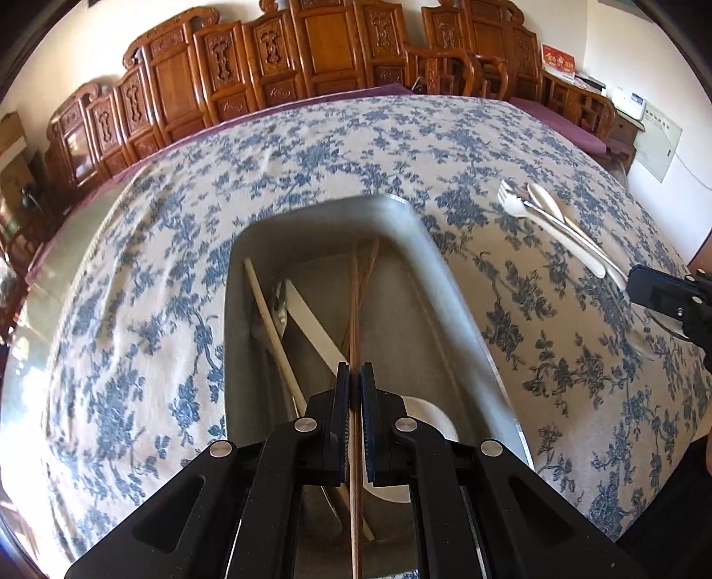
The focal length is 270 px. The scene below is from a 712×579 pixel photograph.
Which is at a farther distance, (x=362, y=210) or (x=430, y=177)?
(x=430, y=177)

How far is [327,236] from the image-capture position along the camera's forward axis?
7.92 inches

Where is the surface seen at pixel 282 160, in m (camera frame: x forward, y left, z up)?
(0.340, 0.103, 0.202)

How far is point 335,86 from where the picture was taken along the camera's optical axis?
92.0cm

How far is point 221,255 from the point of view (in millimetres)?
240

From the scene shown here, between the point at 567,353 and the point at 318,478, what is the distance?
0.193m

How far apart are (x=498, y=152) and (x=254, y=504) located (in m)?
0.458

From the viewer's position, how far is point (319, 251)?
21.0 cm

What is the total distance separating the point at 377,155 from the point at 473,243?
18.9 cm

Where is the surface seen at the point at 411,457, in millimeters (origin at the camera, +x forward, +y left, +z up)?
(70, -16, -45)

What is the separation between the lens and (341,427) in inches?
3.21

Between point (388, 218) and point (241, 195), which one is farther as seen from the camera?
point (241, 195)

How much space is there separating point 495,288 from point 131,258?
1.330 feet

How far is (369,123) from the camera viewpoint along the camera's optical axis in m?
0.397

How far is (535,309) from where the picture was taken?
18.1 cm

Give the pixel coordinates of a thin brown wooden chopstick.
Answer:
[354, 312]

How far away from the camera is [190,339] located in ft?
0.625
